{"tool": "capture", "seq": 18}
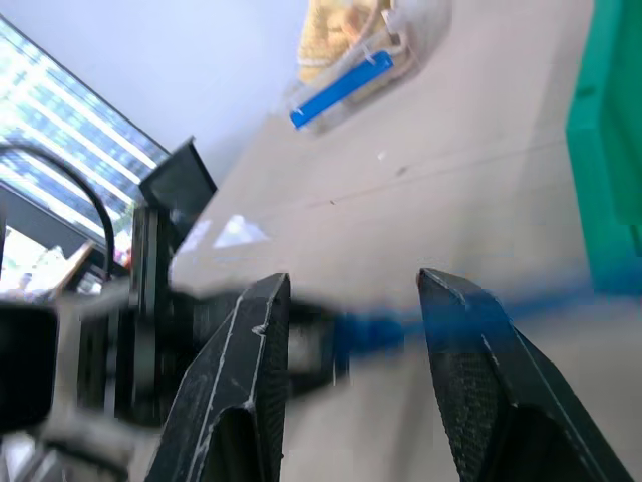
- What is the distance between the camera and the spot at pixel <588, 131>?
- The estimated depth of the spot at pixel <588, 131> from the camera is 12.9 centimetres.
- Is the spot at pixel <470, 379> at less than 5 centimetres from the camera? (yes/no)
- no
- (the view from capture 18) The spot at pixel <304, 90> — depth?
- Judging by eye, the spot at pixel <304, 90> is 48.1 centimetres from the camera.
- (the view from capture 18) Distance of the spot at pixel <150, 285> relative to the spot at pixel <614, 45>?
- A straight line from the spot at pixel <614, 45> to the spot at pixel <150, 285> would be 19.2 centimetres long.
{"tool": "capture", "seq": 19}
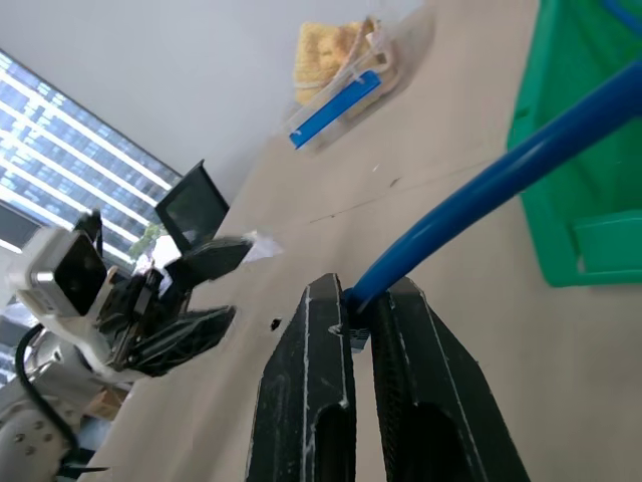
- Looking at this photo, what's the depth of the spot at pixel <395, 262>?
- Judging by eye, the spot at pixel <395, 262> is 7.4 centimetres from the camera.
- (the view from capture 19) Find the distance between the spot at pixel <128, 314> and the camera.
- Relative to the camera, the spot at pixel <128, 314> sits at a depth of 24.9 centimetres.
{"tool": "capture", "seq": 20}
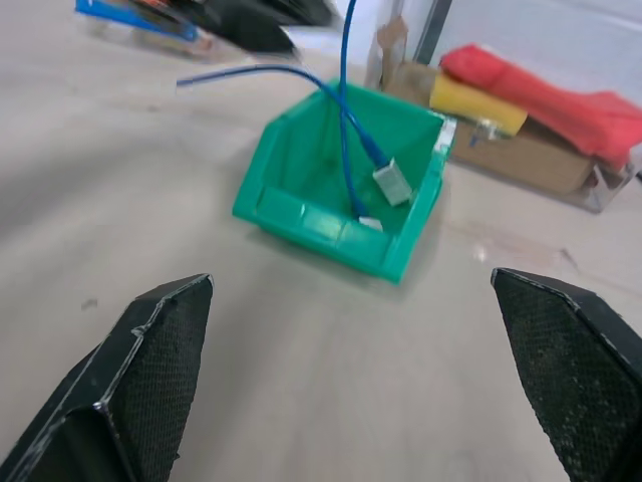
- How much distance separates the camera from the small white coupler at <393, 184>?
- The small white coupler at <393, 184> appears at a camera distance of 32.3 centimetres.
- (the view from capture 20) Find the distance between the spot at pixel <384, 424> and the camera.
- Judging by eye, the spot at pixel <384, 424> is 19.7 centimetres from the camera.
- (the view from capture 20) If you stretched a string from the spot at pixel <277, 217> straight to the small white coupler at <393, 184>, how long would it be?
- Between the spot at pixel <277, 217> and the small white coupler at <393, 184>, the distance is 11.2 centimetres.
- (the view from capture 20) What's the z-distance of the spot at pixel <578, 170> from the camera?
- The z-distance from the camera to the spot at pixel <578, 170> is 41.3 centimetres.
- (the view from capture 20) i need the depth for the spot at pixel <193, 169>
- The distance from the camera to the spot at pixel <193, 169> is 33.8 centimetres.
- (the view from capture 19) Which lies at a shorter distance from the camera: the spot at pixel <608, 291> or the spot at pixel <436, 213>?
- Weighing the spot at pixel <608, 291> against the spot at pixel <436, 213> for camera distance, the nearer is the spot at pixel <436, 213>.
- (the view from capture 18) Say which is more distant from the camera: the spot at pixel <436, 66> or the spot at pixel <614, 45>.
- Comparing how far the spot at pixel <436, 66> and the spot at pixel <614, 45> are from the camera, the farther is the spot at pixel <436, 66>.
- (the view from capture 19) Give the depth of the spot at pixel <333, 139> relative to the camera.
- Relative to the camera, the spot at pixel <333, 139> sits at a depth of 54.0 centimetres.
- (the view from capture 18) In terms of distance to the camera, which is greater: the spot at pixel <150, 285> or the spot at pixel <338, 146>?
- Between the spot at pixel <150, 285> and the spot at pixel <338, 146>, the object deeper in the scene is the spot at pixel <338, 146>.
